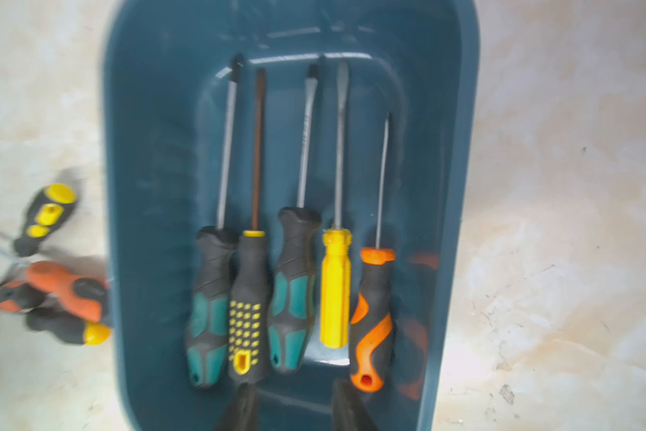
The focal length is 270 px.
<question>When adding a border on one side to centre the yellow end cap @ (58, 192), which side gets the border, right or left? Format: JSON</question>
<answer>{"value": "left"}</answer>
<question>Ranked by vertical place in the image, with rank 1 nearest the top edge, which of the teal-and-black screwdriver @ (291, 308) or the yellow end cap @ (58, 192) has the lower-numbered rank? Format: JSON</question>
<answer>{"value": "the yellow end cap"}</answer>
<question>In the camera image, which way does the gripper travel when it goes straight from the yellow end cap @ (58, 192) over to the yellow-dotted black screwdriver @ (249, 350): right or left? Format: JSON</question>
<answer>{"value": "right"}</answer>
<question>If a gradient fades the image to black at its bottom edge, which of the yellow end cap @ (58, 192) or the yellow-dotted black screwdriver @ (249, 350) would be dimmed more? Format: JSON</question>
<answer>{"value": "the yellow-dotted black screwdriver"}</answer>
